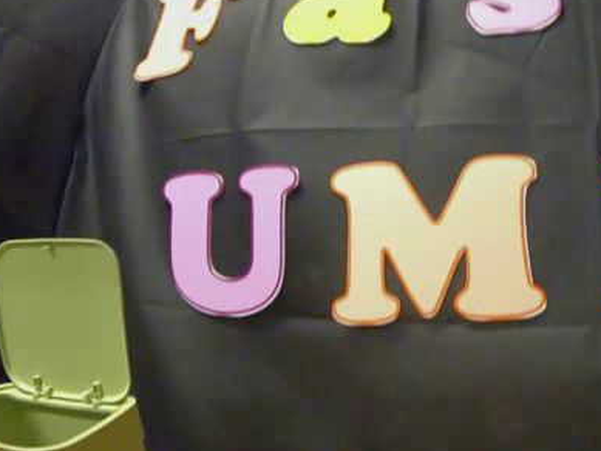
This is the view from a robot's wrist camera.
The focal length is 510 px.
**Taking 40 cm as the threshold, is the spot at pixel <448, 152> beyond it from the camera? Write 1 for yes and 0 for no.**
1

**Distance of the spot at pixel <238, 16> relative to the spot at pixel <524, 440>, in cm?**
I'd say 121.5 cm.

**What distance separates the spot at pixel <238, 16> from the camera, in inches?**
Approximately 46.2 in.

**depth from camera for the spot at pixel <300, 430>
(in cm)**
88.1 cm.

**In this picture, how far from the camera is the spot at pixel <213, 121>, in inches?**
It's roughly 43.8 in from the lens.

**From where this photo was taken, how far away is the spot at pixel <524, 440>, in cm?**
About 69.9 cm.

